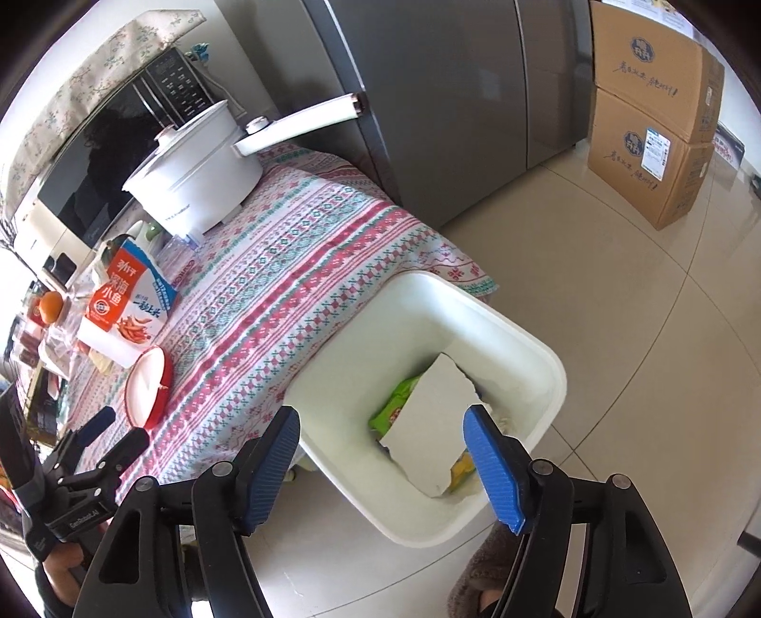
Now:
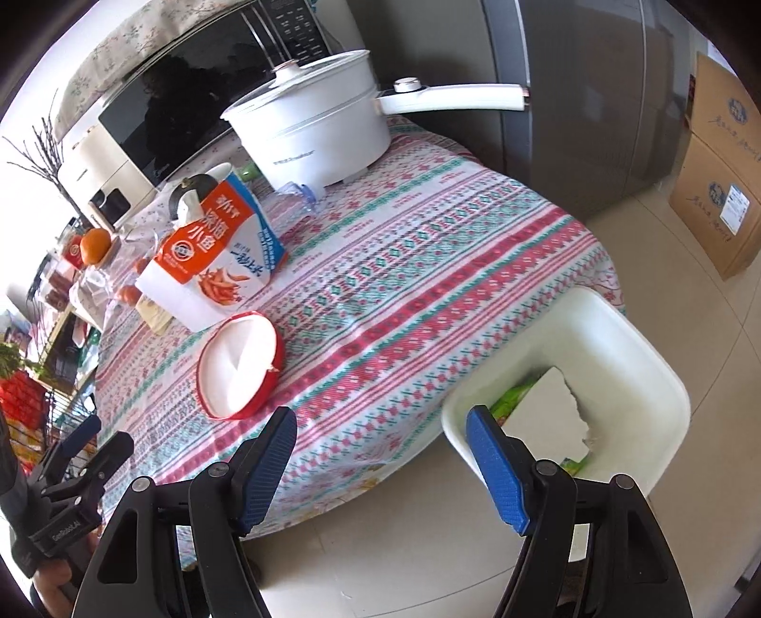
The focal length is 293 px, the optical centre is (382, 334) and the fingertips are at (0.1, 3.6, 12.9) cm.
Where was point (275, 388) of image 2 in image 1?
[168, 401]
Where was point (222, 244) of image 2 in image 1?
[126, 297]
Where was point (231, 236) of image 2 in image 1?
[132, 290]
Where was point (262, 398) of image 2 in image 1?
[160, 411]
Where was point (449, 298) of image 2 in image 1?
[269, 311]
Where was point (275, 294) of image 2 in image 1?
[171, 329]
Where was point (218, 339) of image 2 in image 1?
[136, 371]
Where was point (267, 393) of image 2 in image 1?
[163, 406]
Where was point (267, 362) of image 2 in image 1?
[158, 382]
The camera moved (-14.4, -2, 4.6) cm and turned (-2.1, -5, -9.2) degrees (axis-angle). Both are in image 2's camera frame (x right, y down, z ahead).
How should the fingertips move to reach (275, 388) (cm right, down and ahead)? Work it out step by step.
Match in image 1: (168, 401)
Lens distortion: too large to triangulate
Depth: about 25.9 cm
Right of the camera: about -10.0 cm
Down from the camera: about 5.1 cm
Offset = (right, down, depth) - fingertips = (-10.0, 5.1, 25.9) - (0.1, 3.6, 12.9) = (-10.1, 1.5, 13.0) cm
Between the fingers? no
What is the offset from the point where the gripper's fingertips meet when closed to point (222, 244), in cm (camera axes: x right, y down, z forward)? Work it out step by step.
Match in image 1: (126, 297)
Lens distortion: too large to triangulate
Depth: about 26.4 cm
Right of the camera: about -16.8 cm
Down from the camera: about -9.4 cm
Offset = (right, down, depth) - fingertips = (-16.8, -9.4, 26.4) - (0.1, 3.6, 12.9) = (-16.9, -13.0, 13.5) cm
Between the fingers? no
